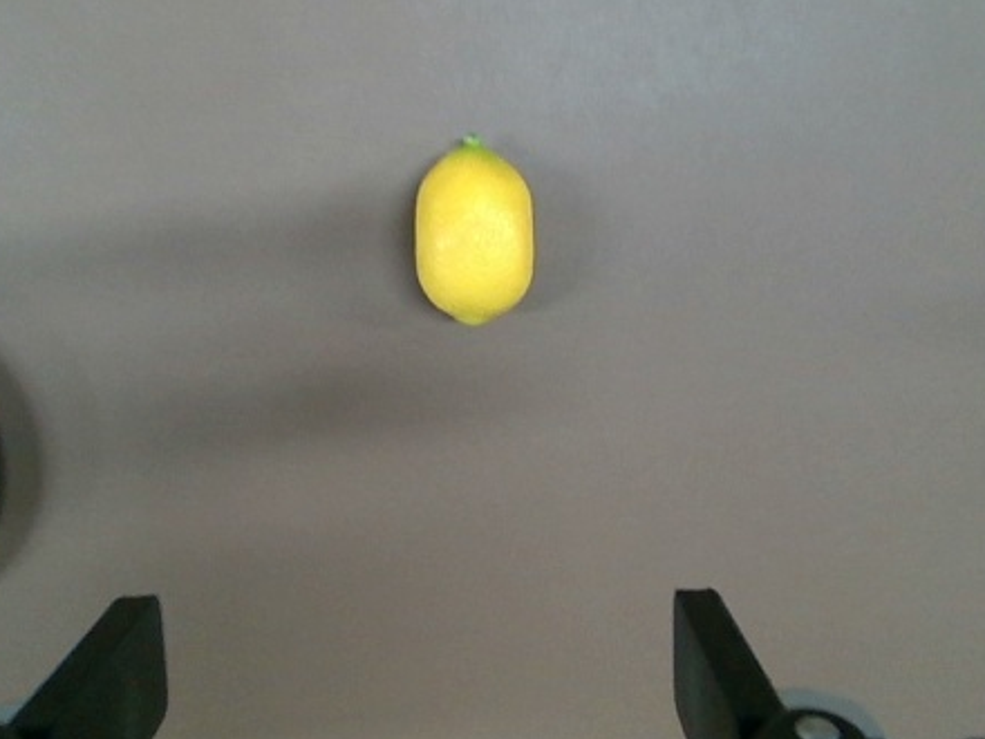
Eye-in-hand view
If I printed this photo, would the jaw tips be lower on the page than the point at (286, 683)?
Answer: No.
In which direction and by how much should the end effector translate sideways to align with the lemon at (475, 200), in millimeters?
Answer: Right 12 mm.
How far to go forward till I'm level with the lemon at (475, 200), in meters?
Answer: 0.254 m.
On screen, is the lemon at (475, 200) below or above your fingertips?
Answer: Above.
